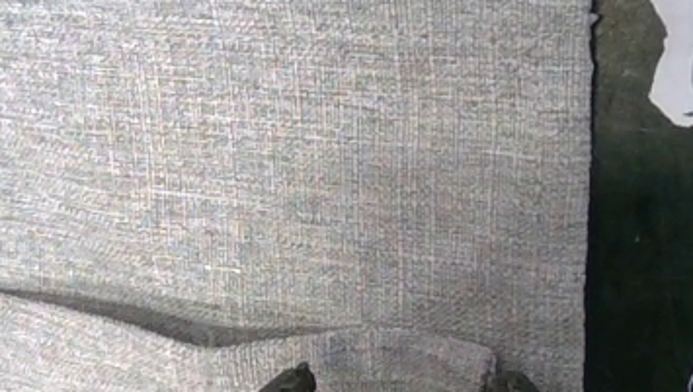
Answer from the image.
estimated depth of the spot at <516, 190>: 14.1 cm.
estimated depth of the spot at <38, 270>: 19.2 cm.
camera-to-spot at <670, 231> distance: 13.3 cm.
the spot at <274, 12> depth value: 15.4 cm.
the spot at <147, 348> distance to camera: 18.4 cm.
